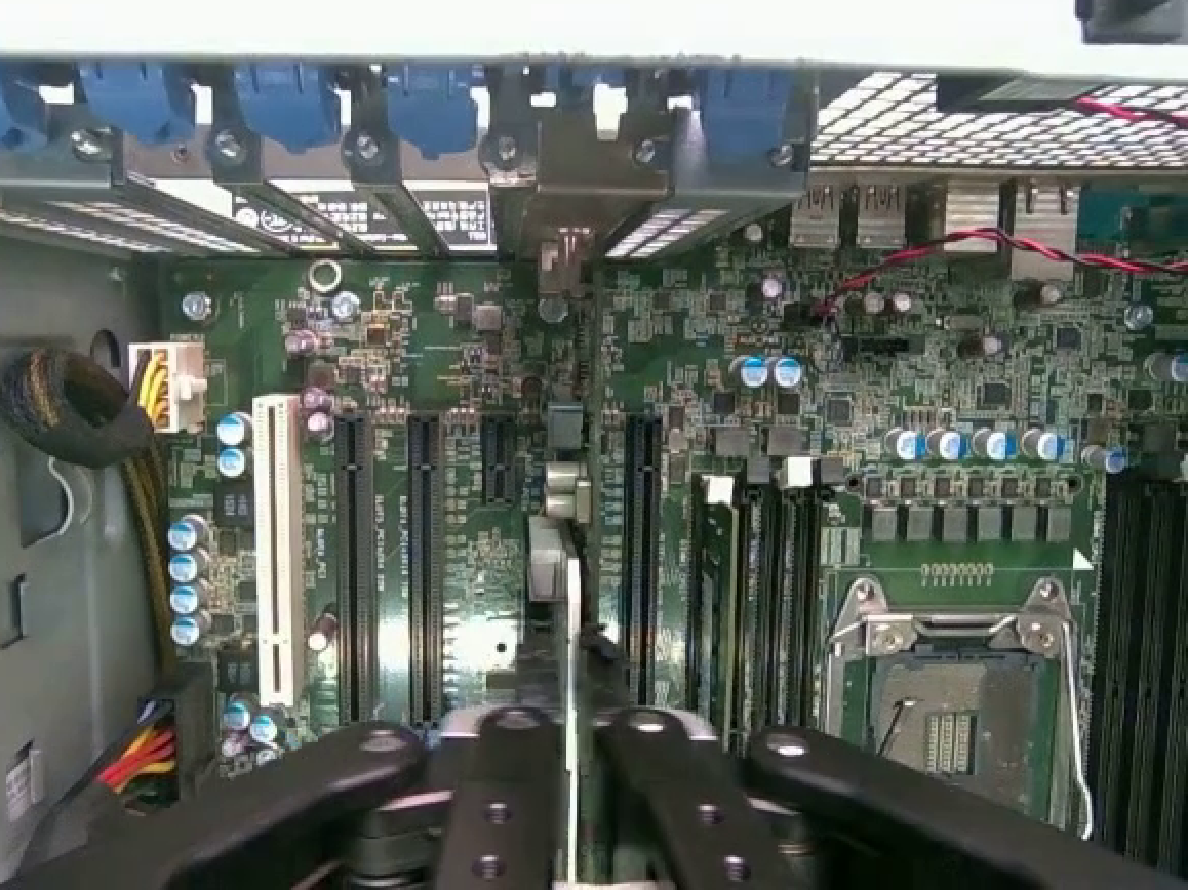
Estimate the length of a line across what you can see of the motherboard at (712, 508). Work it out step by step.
Physical size ~ 27.3 cm
Opposite edges: (172, 472), (1103, 535)
Apparent size = sqrt((1103 - 172)**2 + (535 - 472)**2) = 933 px
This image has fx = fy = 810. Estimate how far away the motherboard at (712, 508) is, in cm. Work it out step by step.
Distance from the camera = focal length * physical size / apparent size = 810 * 27.3 / 933 = 23.7 cm
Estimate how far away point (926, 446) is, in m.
0.233
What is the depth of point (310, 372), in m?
0.228
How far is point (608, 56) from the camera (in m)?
0.078
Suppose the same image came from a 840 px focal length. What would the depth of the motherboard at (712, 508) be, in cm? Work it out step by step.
Distance from the camera = focal length * physical size / apparent size = 840 * 27.3 / 933 = 24.6 cm
